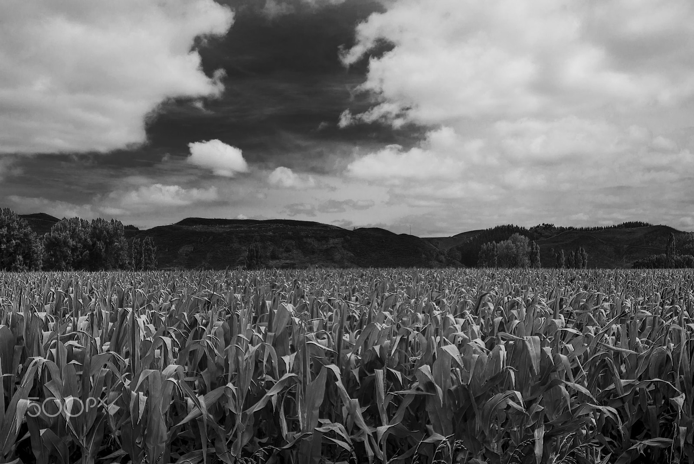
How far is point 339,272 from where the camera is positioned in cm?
2069

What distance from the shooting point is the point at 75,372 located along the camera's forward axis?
2830 millimetres

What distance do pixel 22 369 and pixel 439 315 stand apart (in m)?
3.53

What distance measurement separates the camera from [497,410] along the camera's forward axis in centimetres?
276

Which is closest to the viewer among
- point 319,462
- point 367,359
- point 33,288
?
point 319,462

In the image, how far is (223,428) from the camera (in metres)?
2.70

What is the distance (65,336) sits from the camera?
3.81 meters

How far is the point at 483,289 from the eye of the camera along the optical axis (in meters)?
9.69

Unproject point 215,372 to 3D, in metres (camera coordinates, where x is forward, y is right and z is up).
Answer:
(3.07, -0.91, -0.97)

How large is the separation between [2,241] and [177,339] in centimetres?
8244

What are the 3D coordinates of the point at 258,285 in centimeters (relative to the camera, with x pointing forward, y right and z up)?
(964, -192, -116)

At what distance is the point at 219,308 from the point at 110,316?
129cm

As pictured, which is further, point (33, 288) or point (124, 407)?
point (33, 288)

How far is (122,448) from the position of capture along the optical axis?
2.63 m

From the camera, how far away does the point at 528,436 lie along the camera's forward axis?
2.82 m

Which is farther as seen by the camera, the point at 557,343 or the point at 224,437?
the point at 557,343

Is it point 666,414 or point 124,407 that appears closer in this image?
point 124,407

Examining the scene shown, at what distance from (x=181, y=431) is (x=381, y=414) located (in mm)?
1335

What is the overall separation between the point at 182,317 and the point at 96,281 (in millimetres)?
10999

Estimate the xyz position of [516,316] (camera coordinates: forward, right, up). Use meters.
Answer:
(4.99, 1.90, -0.96)

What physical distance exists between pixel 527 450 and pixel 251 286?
869 centimetres

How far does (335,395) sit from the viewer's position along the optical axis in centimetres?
292

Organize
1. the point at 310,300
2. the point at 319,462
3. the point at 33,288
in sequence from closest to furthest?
the point at 319,462
the point at 310,300
the point at 33,288
